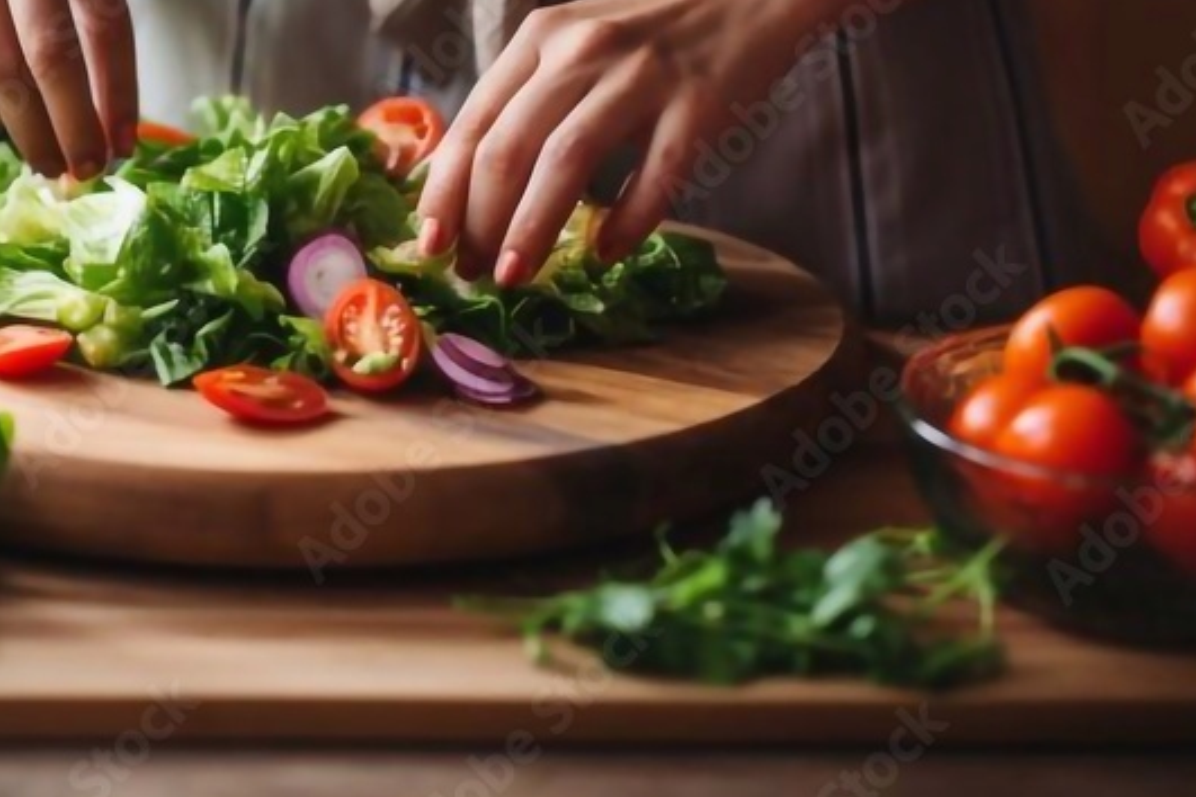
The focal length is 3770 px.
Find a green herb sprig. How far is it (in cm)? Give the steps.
Position in the image: (782, 609)
Endpoints: (458, 604), (994, 609)
Size in the image = √((994 - 458)² + (609 - 604)²) = 536 px
Physical size ≈ 13.4 cm
Distance = focal length × physical size / size in the image = 3770 × 13.4 / 536 = 94.2 cm
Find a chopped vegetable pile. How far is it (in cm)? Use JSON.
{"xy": [228, 255], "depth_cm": 110.8}
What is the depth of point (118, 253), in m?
1.098
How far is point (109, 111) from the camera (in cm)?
112.2
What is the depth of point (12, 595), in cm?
99.2
